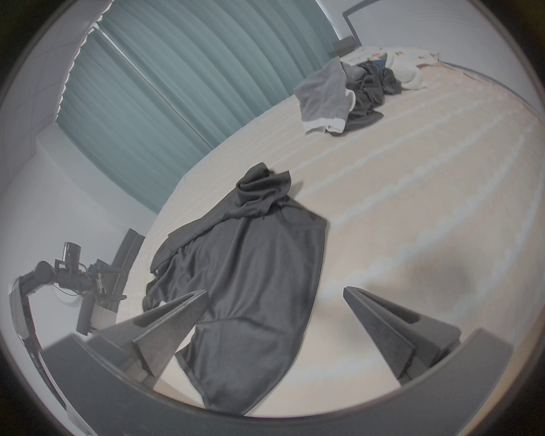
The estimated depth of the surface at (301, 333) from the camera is 0.122 m.
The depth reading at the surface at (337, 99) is 0.246 m.
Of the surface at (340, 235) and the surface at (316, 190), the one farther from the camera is the surface at (316, 190).
